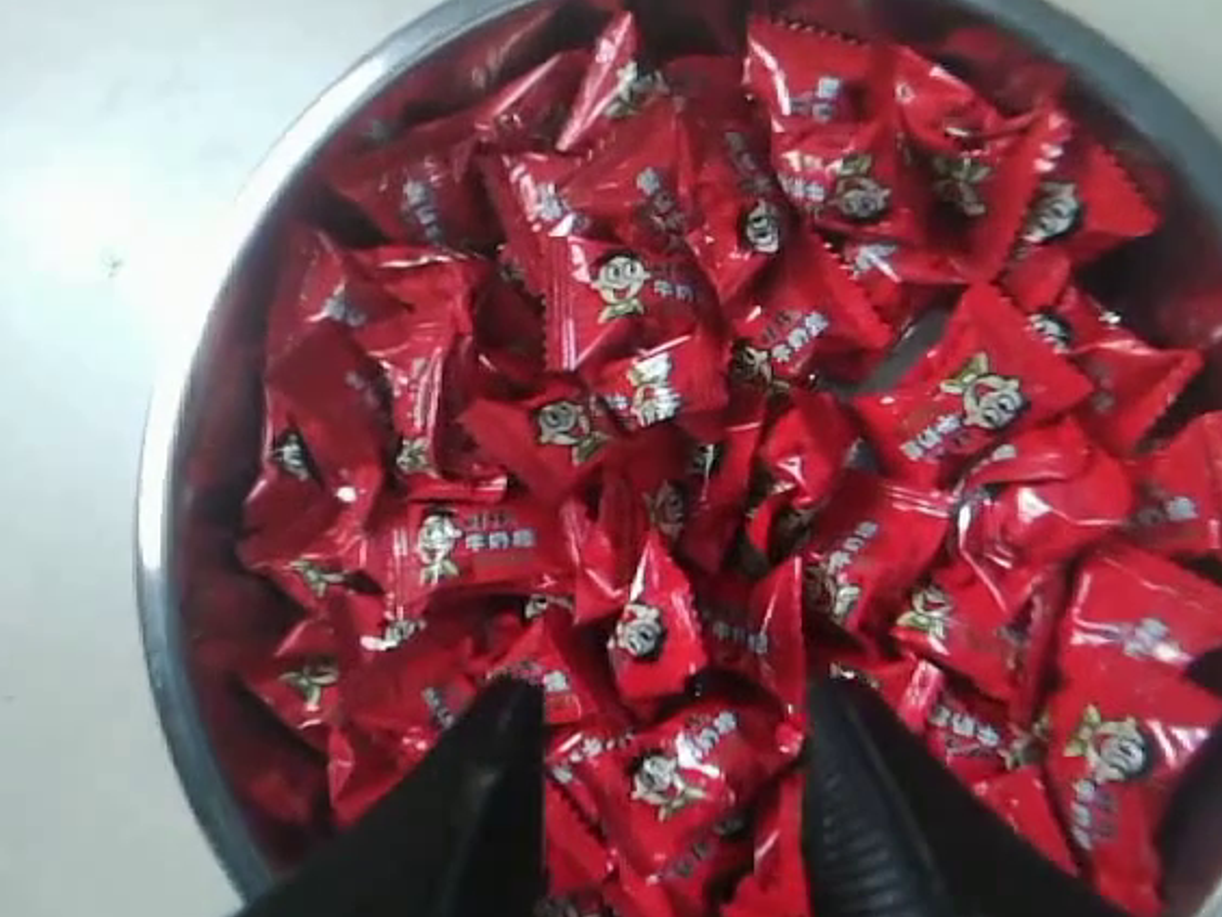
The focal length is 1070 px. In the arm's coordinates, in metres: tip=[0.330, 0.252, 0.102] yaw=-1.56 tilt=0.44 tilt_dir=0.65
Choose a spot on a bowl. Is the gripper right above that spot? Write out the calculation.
Bowl: pixel (1216, 285)
Where the gripper would land: (797, 626)
Error right in the picture ≈ 0.073 m
Error up in the picture ≈ 0.065 m
Picture right, in the arm's axes = (cos(yaw), sin(yaw)) = (cos(-1.56), sin(-1.56)) = (0.011, -1.000)
Picture up, in the arm's axes = (-sin(yaw), cos(yaw)) = (1.000, 0.011)
Move = error right × picture right + error up × picture up = 0.073 × (0.011, -1.000) + 0.065 × (1.000, 0.011) = (0.066, -0.072) m
New position = tip + move = (0.330, 0.252) + (0.066, -0.072) = (0.396, 0.180) m
Distance to move = √(0.066² + (-0.072)²) = 0.098 m
Lined up (within 0.02 m)? 0.098 ≥ 0.02, so no
